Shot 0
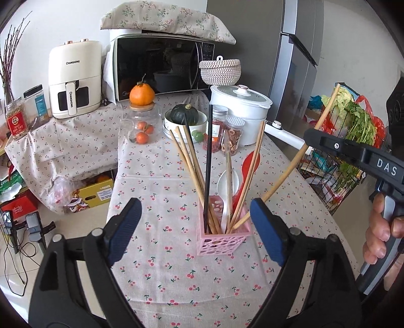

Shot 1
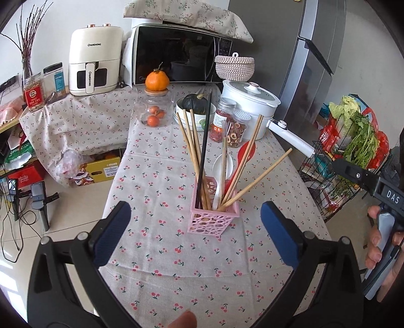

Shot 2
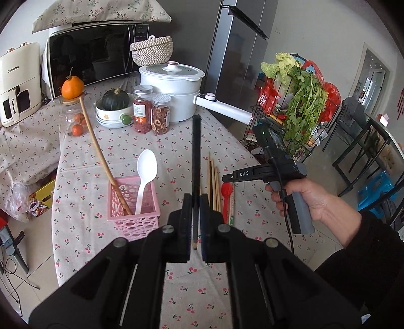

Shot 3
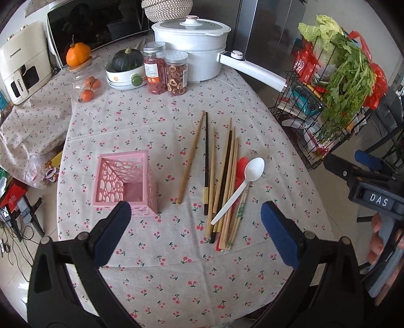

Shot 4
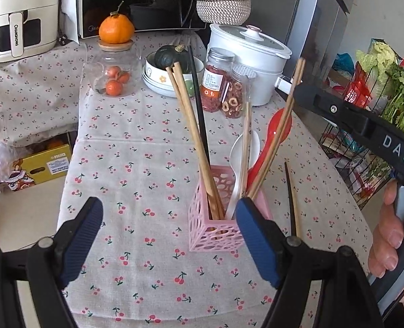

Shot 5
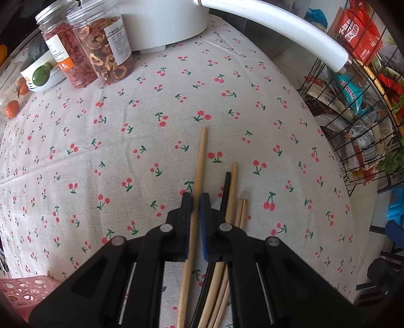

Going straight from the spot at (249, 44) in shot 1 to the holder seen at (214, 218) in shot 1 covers 36 inches.
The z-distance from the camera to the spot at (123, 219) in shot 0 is 3 inches.
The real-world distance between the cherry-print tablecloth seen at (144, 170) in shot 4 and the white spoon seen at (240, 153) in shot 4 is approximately 7 inches.
